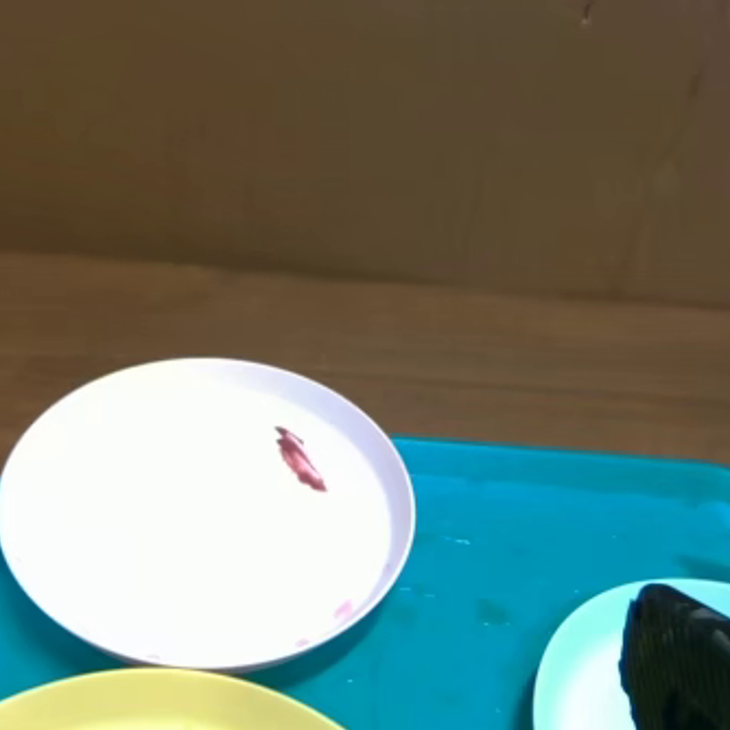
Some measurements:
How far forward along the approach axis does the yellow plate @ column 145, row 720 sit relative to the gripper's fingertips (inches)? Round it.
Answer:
about 4 in
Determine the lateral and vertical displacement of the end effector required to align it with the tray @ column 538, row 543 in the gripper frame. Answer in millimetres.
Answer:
right by 125 mm, then down by 156 mm
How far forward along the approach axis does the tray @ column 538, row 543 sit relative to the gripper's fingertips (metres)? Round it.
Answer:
about 0.20 m
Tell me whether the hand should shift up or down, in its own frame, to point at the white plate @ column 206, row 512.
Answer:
down
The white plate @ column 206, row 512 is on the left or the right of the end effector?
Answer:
left
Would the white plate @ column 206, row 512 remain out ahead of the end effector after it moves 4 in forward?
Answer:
yep
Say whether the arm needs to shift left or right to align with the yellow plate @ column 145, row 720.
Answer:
left
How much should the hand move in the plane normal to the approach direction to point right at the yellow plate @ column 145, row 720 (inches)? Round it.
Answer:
left by 2 in, then down by 6 in
